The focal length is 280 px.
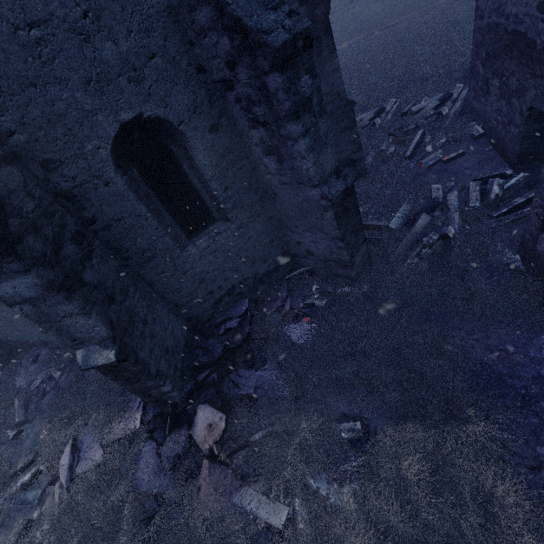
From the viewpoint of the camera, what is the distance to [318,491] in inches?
133

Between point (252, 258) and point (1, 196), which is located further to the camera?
point (252, 258)

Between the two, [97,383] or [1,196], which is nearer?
[1,196]

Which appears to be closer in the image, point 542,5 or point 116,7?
point 116,7

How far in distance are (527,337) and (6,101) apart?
696cm

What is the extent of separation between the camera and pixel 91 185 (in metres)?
3.63

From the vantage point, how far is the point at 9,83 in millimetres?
2892

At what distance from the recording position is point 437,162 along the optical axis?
723 centimetres

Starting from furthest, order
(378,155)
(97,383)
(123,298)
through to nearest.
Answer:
(378,155)
(97,383)
(123,298)

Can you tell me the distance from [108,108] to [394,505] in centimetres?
550

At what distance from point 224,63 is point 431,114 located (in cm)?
722

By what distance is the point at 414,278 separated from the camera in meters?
4.63

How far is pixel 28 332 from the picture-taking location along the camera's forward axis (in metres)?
6.80

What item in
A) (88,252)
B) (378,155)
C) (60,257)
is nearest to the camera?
(60,257)

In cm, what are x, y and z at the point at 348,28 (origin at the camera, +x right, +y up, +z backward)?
(593, 1890, -2163)

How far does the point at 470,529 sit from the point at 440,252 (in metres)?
4.01

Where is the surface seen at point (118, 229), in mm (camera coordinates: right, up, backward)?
(-2214, 613, -4032)

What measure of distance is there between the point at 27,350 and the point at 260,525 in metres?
8.20

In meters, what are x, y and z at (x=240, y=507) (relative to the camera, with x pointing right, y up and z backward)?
(-0.40, -3.05, -3.58)

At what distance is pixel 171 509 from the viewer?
12.0 feet

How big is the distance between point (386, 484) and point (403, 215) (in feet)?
15.2

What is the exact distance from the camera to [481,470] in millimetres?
2964

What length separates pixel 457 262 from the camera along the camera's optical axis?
481 centimetres
